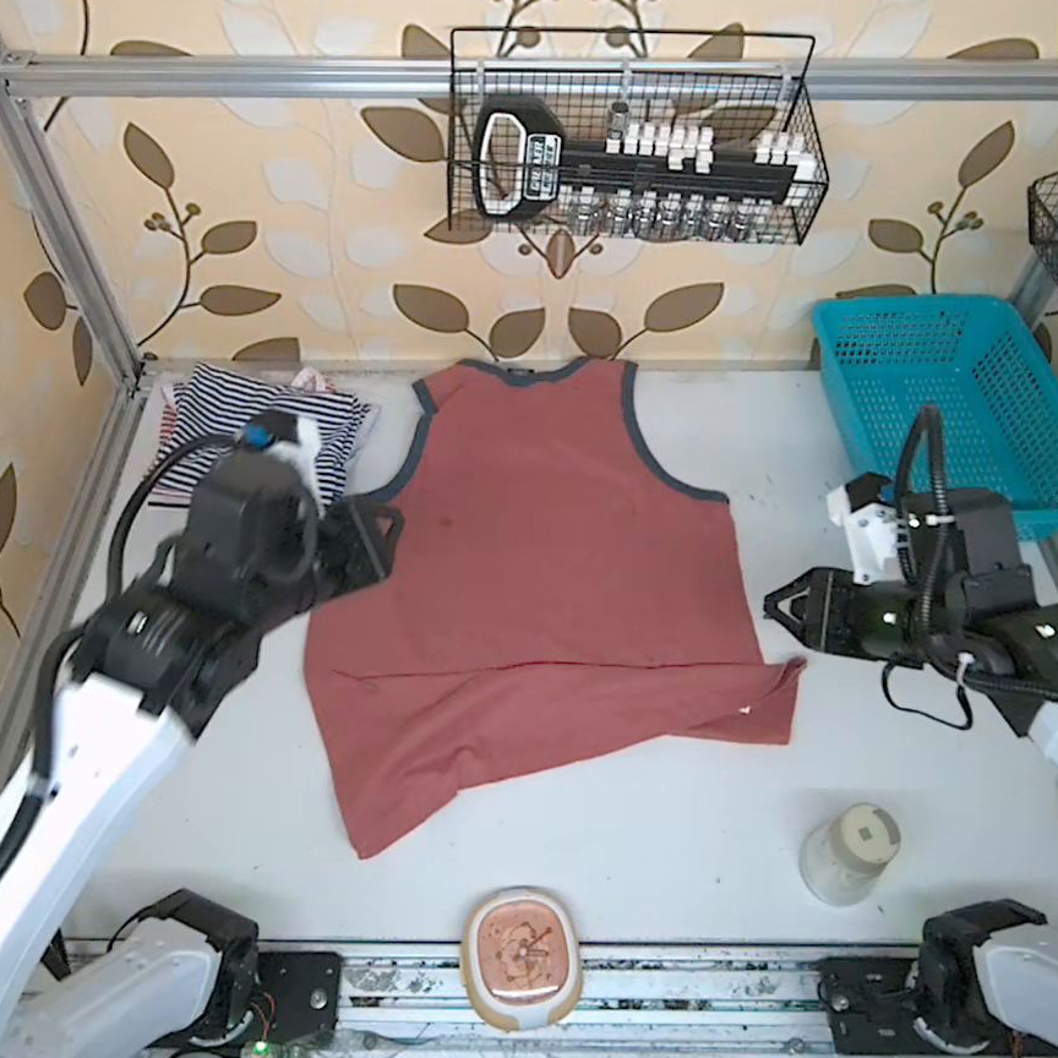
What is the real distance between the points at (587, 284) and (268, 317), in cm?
42.4
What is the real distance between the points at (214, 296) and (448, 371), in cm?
32.0
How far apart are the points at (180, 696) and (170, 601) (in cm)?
5.7
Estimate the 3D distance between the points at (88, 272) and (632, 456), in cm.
71.6
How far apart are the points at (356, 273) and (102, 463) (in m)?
0.424
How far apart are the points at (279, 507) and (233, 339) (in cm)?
76.0
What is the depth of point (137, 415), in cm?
119.4
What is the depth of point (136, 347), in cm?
125.1
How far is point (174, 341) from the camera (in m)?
1.248
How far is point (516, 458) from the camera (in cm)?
111.2
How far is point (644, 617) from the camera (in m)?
0.985
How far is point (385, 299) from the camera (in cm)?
118.2
